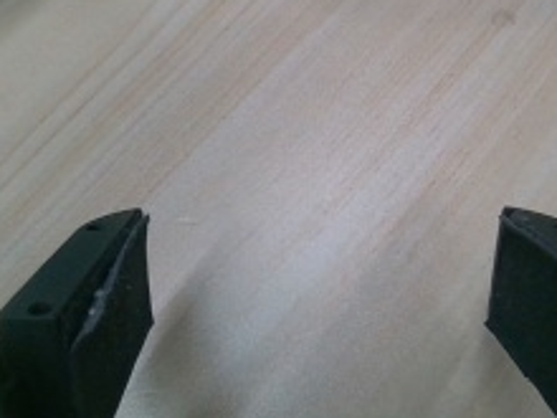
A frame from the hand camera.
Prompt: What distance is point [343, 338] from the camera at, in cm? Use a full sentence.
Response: In this image, the depth of point [343, 338] is roughly 11.4 centimeters.

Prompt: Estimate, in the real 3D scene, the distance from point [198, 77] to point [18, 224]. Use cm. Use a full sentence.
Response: Between point [198, 77] and point [18, 224], the distance is 5.7 centimeters.

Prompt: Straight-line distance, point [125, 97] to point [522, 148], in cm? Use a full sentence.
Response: The distance separating point [125, 97] and point [522, 148] is roughly 9.9 centimeters.

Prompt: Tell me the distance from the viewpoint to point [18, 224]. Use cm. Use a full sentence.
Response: The depth at point [18, 224] is 12.7 centimeters.

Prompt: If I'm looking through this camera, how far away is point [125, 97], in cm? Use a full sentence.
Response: The distance between the lens and point [125, 97] is 14.1 centimeters.

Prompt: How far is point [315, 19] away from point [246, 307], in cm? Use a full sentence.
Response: The estimated distance from point [246, 307] to point [315, 19] is 8.1 centimeters.

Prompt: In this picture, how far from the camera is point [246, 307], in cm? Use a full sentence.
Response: From where the picture was taken, point [246, 307] is about 11.7 centimeters away.

